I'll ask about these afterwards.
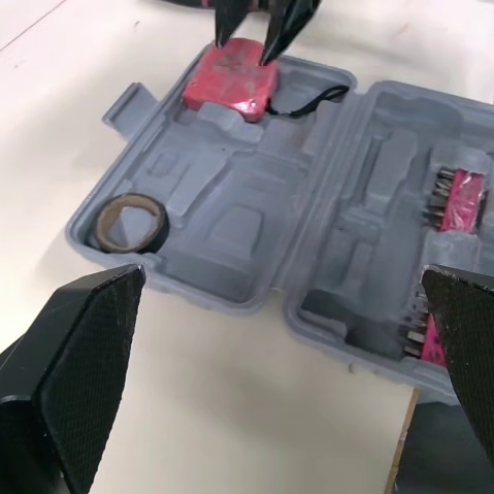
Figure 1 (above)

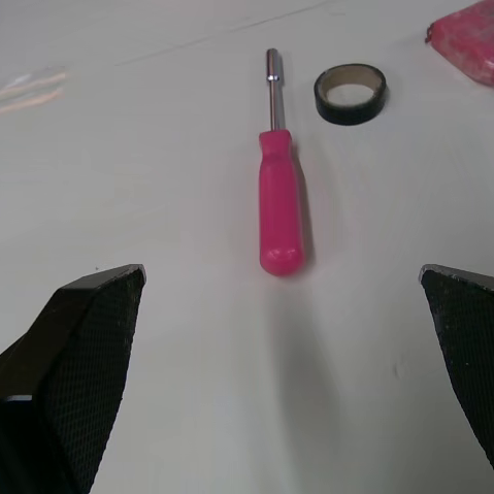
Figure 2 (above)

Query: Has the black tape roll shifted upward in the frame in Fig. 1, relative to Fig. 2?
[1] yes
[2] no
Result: 2
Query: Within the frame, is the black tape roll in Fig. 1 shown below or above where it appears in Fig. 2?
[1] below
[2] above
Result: 1
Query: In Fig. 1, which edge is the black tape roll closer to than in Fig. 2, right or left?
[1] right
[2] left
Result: 2
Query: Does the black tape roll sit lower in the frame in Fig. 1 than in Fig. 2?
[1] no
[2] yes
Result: 2
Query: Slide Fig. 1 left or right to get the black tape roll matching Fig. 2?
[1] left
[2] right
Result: 2
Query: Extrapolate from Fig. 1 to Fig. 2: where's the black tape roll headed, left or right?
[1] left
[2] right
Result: 2
